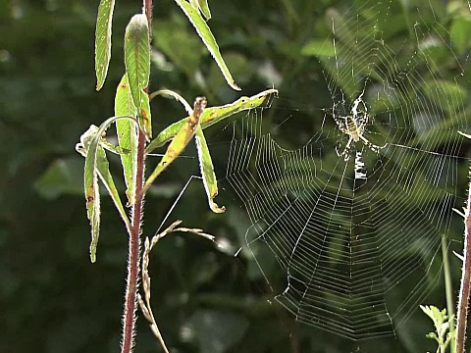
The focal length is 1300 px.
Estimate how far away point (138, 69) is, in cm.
74.7
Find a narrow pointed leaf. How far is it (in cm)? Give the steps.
Location: (92, 181)
Opposite edges: (95, 126), (95, 261)
Size in the image = 261 - 126 = 135 px
Actual size ~ 7.8 cm
Depth = focal length * actual size / size in the image = 1300 * 7.8 / 135 = 75.1 cm
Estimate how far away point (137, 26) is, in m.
0.740
